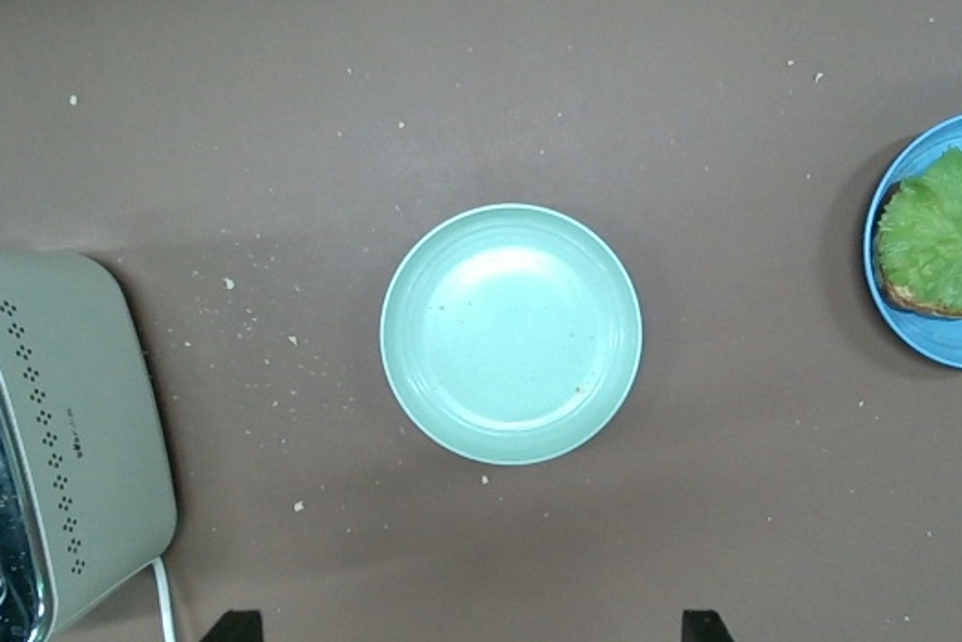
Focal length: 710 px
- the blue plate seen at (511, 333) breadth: 19.8 cm
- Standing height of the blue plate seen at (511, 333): 1.9 cm
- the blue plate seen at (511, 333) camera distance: 55.6 cm
